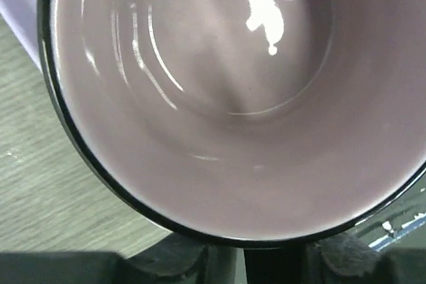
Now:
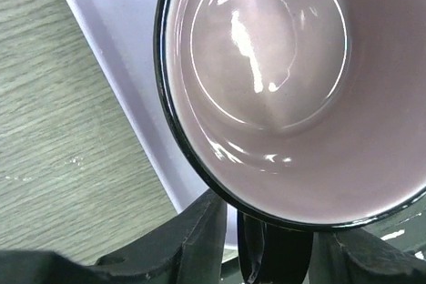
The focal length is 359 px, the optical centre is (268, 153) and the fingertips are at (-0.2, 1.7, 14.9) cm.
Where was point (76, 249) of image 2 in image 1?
[25, 246]
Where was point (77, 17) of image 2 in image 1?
out of view
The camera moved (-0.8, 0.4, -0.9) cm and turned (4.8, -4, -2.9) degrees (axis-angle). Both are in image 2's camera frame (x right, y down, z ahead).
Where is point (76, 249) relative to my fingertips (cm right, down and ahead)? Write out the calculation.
In image 1: (25, 246)
Lens distortion: too large to triangulate
Estimated depth ≈ 17.1 cm
Right of the camera ≈ -9.3 cm
Down from the camera ≈ 4.6 cm
From the fingertips = (right, down, depth) - fingertips = (-9.3, 4.6, 17.1) - (-0.2, 1.7, 14.9) = (-9.1, 2.9, 2.2) cm
Between the fingers? no
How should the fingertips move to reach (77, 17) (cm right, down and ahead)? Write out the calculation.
In image 1: out of view, so can't triangulate
Estimated depth ≈ 13.2 cm
Right of the camera = (x - centre x) * depth / focal length = (77 - 268) * 13.2 / 359 = -7.0 cm
Down from the camera = (y - centre y) * depth / focal length = (17 - 153) * 13.2 / 359 = -5.0 cm
From the fingertips = (right, down, depth) - fingertips = (-7.0, -5.0, 13.2) - (-0.2, 1.7, 14.9) = (-6.8, -6.7, -1.7) cm
Between the fingers? no
